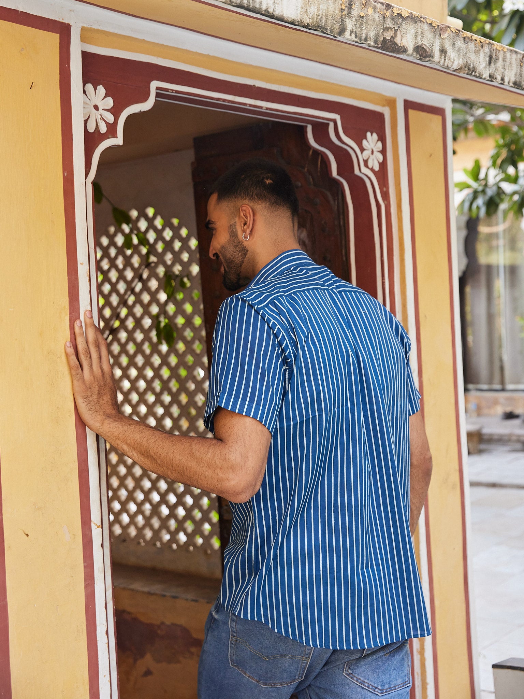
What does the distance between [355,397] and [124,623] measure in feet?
8.03

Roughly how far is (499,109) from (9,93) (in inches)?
175

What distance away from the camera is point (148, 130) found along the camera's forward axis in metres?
3.45

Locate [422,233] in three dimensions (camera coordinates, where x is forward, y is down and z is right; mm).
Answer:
(2957, -447, 621)

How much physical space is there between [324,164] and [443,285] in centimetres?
67

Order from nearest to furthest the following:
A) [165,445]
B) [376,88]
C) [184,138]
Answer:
[165,445] < [376,88] < [184,138]

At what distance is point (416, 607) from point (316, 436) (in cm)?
51

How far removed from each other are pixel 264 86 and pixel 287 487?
1321mm

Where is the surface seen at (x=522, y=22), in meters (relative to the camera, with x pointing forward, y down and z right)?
(4.19, -1.79, 1.43)

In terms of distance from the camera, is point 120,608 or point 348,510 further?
point 120,608

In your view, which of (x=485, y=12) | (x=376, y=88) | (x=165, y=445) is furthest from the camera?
(x=485, y=12)

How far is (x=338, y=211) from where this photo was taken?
2.93 metres

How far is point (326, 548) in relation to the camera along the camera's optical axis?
1.72 metres

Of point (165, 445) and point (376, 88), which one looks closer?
point (165, 445)

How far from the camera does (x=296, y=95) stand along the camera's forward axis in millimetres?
2510

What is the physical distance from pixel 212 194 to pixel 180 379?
1884mm

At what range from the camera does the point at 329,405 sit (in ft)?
5.63

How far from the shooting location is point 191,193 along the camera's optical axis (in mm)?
3701

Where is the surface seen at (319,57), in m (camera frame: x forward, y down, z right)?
(2.35, -0.89, 0.18)

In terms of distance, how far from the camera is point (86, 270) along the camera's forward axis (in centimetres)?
187

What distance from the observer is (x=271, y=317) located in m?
1.66

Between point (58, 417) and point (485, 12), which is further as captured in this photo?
point (485, 12)

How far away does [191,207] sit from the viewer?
3719mm
